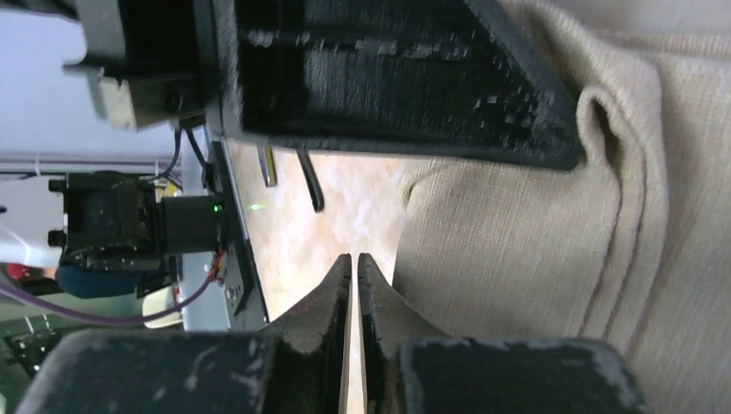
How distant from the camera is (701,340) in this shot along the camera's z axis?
76mm

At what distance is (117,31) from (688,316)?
124 mm

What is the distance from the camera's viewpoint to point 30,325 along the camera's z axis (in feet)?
16.41

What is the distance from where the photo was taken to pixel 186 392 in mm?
30

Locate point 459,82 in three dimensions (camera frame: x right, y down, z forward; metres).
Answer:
(0.021, -0.028, 0.082)

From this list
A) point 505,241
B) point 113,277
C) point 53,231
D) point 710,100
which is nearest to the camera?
point 710,100

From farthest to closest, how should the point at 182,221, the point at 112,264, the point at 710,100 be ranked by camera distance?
the point at 182,221
the point at 112,264
the point at 710,100

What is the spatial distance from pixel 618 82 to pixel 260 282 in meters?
0.32

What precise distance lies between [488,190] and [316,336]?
0.06m

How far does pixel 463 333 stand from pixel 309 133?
0.08 m

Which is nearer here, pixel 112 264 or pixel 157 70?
pixel 157 70

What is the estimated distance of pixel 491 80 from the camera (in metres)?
0.08

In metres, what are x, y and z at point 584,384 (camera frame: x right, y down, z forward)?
(0.018, 0.015, 0.031)

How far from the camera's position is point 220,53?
0.257 feet

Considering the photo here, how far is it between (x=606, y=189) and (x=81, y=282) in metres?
3.03

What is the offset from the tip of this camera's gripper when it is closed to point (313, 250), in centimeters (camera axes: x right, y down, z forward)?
(-2.9, 0.6, 8.8)

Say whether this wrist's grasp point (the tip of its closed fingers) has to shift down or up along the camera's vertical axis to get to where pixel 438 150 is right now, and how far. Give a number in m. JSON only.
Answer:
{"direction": "up", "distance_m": 0.034}

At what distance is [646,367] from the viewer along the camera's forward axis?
0.259ft

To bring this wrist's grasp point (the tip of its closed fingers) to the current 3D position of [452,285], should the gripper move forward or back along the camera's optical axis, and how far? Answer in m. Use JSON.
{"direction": "back", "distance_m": 0.032}

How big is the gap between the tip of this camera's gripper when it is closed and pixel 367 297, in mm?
51

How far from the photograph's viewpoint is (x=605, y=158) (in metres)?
0.08

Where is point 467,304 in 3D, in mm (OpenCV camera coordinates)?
(31, 29, 114)

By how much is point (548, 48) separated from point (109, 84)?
99mm

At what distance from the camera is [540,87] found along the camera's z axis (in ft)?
0.26

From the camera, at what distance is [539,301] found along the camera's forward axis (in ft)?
0.32

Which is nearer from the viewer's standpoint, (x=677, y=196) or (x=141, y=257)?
(x=677, y=196)

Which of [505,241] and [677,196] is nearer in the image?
[677,196]
